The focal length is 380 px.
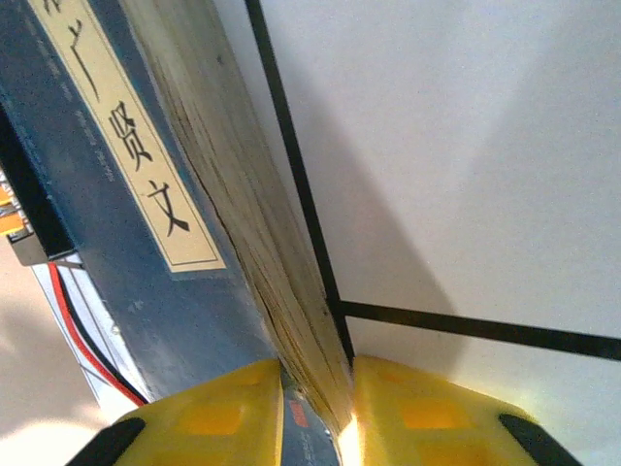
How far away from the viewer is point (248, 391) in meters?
0.073

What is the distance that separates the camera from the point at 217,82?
7.0 centimetres

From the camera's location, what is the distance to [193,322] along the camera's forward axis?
11.3 cm

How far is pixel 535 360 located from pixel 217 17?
8.2 cm

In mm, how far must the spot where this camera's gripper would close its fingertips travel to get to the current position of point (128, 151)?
74

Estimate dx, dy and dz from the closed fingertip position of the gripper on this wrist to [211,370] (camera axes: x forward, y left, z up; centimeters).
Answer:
(2.6, 3.3, -0.7)

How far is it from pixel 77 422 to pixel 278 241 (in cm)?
44.7

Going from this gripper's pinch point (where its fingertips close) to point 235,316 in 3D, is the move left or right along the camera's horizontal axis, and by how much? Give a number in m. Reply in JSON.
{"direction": "left", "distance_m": 0.021}

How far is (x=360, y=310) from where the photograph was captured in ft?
0.276

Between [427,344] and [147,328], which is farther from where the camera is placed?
[147,328]

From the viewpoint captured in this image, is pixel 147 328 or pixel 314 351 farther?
pixel 147 328

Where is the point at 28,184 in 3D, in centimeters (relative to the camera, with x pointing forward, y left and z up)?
(16.2, 12.0, 2.2)

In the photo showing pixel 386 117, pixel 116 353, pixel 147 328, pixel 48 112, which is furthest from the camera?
pixel 116 353

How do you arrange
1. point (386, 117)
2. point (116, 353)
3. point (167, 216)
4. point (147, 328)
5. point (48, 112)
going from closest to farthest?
point (386, 117) → point (167, 216) → point (48, 112) → point (147, 328) → point (116, 353)

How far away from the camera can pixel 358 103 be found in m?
0.065

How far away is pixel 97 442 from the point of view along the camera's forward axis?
0.059 m

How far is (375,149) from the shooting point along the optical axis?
0.066 metres

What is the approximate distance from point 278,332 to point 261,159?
1.40 inches

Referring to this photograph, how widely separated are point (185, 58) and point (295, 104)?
0.021 m

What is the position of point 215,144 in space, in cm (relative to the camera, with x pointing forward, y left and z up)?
(6.9, 1.7, 1.7)

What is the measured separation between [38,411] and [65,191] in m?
0.352

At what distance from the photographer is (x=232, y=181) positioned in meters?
0.071

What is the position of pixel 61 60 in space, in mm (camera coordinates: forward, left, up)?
(99, 65, 46)

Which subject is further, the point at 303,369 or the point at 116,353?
the point at 116,353

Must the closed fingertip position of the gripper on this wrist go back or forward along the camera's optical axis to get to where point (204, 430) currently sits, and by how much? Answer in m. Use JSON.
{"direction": "back", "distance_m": 0.022}

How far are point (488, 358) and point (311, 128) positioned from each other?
5.3 centimetres

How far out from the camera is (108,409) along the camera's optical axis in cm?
32.1
